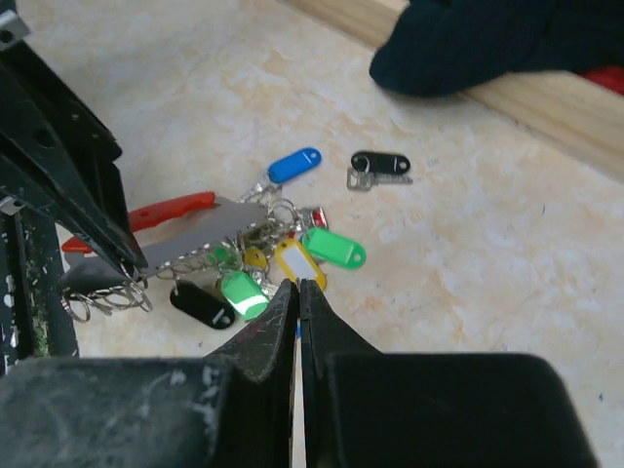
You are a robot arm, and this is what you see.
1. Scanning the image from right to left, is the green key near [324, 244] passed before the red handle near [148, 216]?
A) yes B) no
A)
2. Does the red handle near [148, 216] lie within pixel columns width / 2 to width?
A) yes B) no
B)
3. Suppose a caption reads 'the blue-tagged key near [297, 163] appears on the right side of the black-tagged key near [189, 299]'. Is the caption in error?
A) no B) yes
A)
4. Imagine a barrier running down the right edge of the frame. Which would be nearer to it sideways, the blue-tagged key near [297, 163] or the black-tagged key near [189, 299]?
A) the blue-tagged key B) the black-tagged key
A)
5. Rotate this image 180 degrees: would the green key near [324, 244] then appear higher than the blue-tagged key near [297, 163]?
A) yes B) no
A)
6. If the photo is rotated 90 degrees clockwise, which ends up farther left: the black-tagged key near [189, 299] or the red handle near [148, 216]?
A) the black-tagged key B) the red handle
A)
